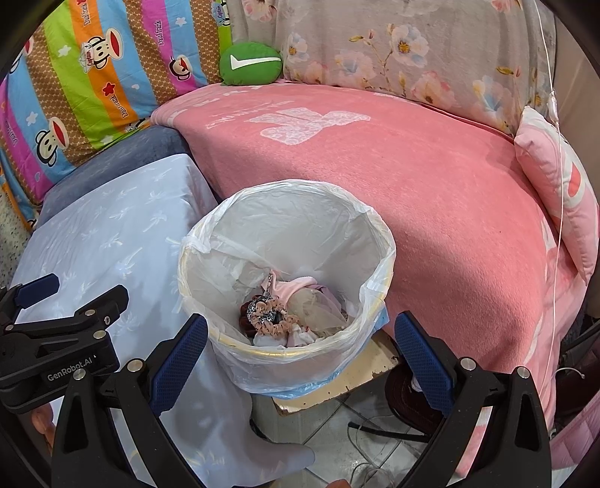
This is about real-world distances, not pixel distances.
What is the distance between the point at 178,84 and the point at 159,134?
0.420 meters

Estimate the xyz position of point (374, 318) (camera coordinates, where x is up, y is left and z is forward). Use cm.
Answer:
(-5.9, -6.6, 19.7)

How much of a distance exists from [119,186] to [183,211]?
284mm

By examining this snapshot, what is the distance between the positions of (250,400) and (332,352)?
0.517 ft

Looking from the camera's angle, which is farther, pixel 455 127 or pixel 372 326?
pixel 455 127

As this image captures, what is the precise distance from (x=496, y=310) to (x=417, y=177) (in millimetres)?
220

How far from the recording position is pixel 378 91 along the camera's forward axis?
2.450ft

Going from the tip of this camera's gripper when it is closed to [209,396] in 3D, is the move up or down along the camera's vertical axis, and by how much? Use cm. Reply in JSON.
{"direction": "down", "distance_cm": 9.1}

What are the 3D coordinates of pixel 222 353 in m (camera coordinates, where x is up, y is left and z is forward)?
(-0.095, 0.075, 0.197)

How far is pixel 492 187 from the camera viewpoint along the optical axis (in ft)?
0.964

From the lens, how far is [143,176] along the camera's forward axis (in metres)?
0.439

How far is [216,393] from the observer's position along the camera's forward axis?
17.3cm

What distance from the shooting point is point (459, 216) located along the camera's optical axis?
0.820 feet

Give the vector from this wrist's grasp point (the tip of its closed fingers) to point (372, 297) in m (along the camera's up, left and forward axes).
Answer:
(-0.005, -0.064, 0.076)

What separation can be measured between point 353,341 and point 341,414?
75.4 cm

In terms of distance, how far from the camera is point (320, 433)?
0.661 meters

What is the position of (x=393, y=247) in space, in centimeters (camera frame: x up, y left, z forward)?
(0.6, -9.9, 23.6)

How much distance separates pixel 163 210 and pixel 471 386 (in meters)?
0.424

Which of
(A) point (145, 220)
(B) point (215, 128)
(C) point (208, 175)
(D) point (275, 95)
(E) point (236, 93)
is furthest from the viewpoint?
(E) point (236, 93)

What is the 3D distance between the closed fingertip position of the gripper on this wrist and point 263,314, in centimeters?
25.8

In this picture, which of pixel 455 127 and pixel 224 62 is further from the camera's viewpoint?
pixel 224 62

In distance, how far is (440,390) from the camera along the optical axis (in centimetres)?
6.2

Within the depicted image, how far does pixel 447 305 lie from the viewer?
0.249 metres

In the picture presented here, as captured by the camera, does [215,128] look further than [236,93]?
No

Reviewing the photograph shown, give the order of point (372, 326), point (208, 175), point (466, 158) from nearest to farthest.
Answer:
point (372, 326)
point (466, 158)
point (208, 175)

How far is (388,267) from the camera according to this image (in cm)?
22.4

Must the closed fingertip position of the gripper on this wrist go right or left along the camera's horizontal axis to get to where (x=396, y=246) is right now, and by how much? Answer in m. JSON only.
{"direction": "right", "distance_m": 0.117}
